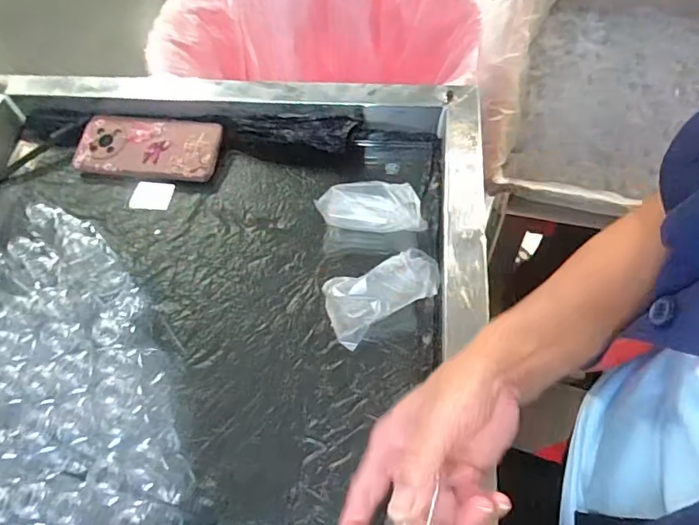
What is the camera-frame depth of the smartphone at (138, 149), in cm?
58.6
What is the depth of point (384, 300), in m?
0.434
